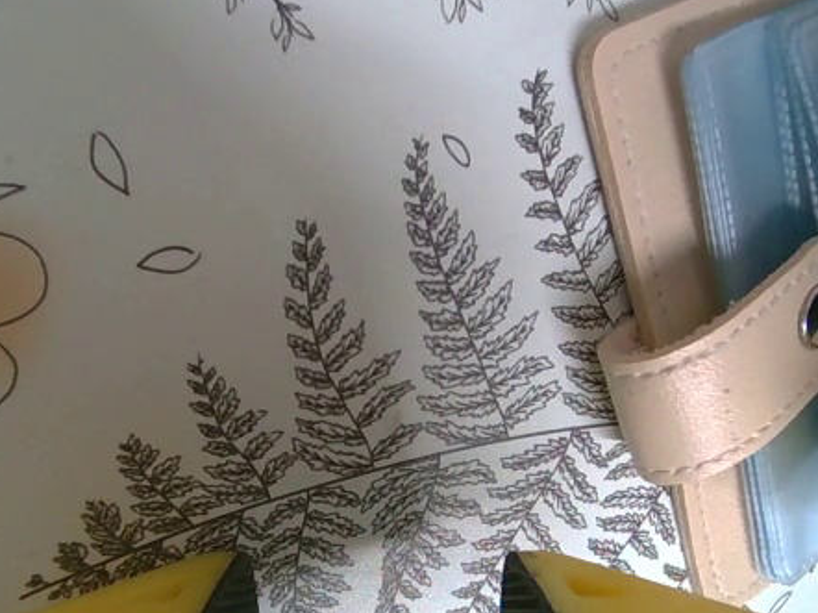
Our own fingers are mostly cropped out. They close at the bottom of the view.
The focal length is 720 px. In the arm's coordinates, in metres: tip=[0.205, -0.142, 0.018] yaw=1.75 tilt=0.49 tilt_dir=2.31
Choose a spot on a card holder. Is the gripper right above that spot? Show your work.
Card holder: pixel (628, 69)
Where the gripper would land: (356, 556)
Offset right in the picture ≈ 0.041 m
Offset up in the picture ≈ 0.066 m
Picture right, in the arm's axes = (cos(yaw), sin(yaw)) = (cos(1.75), sin(1.75)) = (-0.178, 0.984)
Picture up, in the arm's axes = (-sin(yaw), cos(yaw)) = (-0.984, -0.178)
Move = offset right × picture right + offset up × picture up = 0.041 × (-0.178, 0.984) + 0.066 × (-0.984, -0.178) = (-0.072, 0.029) m
Target = tip + move = (0.205, -0.142) + (-0.072, 0.029) = (0.133, -0.113) m
Length of the move = √((-0.072)² + 0.029²) = 0.078 m
Lined up (within 0.02 m)? 0.078 ≥ 0.02, so no
